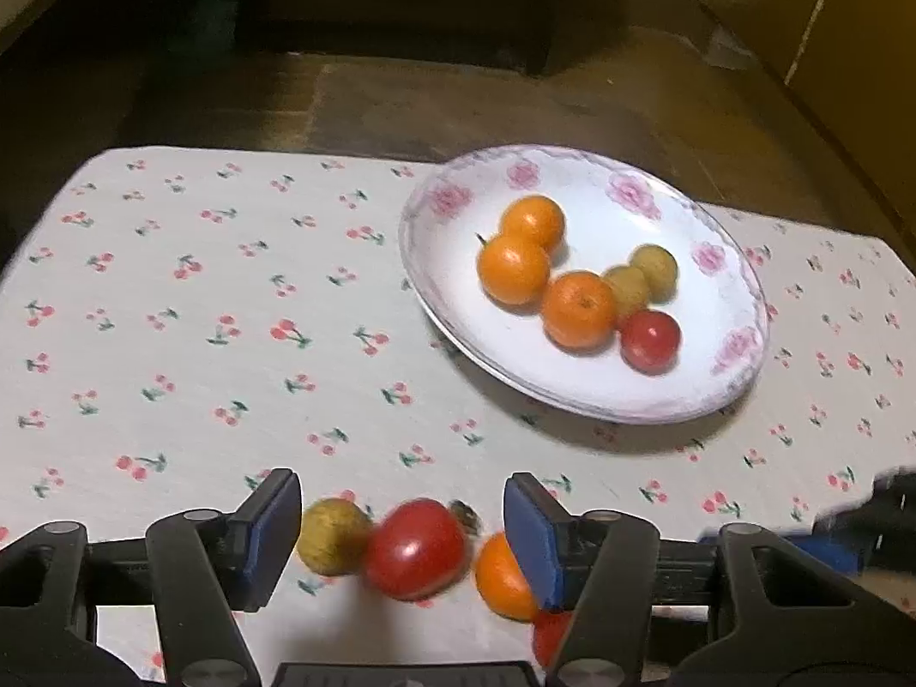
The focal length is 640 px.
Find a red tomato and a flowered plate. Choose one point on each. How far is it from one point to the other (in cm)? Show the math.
Red tomato: at (415, 548), depth ≈ 20.1 cm
Flowered plate: at (726, 353), depth ≈ 27.9 cm
Gap in the image plane ≈ 16.3 cm
Depth gap = 27.9 - 20.1 = 7.8 cm
Total distance = √(gap in the image plane² + depth gap²) = √(16.3² + 7.8²) = 18.1 cm
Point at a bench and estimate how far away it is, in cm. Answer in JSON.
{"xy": [152, 310], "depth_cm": 28.2}
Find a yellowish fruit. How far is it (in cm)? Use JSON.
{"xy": [334, 535], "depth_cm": 20.5}
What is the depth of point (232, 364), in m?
0.269
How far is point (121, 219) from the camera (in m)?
0.321
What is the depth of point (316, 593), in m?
0.209
